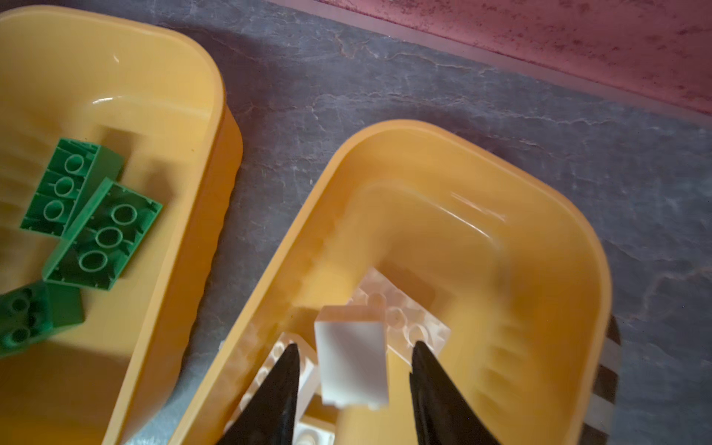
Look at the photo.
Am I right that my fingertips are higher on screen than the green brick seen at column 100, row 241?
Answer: No.
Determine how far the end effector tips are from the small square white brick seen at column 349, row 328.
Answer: Something like 1.4 centimetres.
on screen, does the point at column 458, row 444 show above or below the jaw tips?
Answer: In the 2D image, the point at column 458, row 444 is below the jaw tips.
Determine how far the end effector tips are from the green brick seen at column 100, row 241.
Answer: Something like 18.3 centimetres.
